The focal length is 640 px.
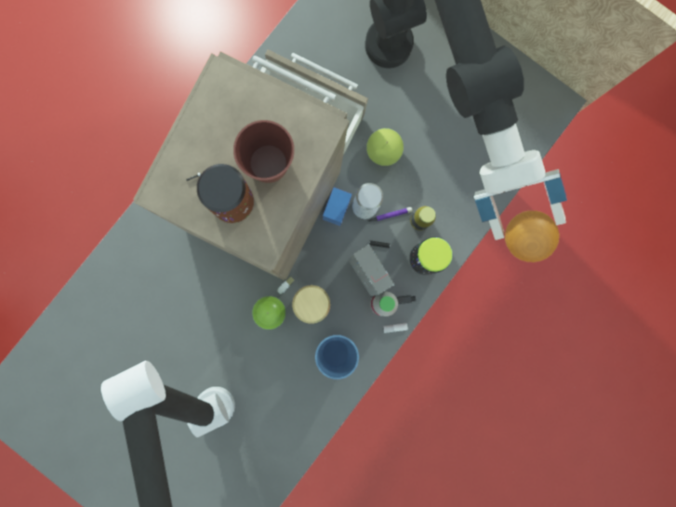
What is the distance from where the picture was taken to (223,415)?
1.198 metres

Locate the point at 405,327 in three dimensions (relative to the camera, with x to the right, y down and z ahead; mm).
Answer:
(142, 155, 1341)

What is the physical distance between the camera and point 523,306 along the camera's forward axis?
7.112ft

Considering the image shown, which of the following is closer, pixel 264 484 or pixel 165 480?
pixel 165 480

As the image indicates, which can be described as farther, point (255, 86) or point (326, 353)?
point (326, 353)

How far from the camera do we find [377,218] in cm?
136.1

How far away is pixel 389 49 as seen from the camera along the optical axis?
1348 mm

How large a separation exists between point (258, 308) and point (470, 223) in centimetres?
48.7

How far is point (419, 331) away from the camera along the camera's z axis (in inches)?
84.63

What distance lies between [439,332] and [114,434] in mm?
1161

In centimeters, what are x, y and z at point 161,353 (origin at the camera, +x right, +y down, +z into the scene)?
(-36.9, 21.0, 133.4)

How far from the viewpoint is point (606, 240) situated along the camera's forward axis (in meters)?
2.195

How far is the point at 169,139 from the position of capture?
0.978 meters

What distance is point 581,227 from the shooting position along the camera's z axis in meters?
2.196

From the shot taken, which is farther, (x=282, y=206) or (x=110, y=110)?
(x=110, y=110)

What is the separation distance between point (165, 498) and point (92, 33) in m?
1.795

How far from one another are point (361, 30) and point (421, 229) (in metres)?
0.460
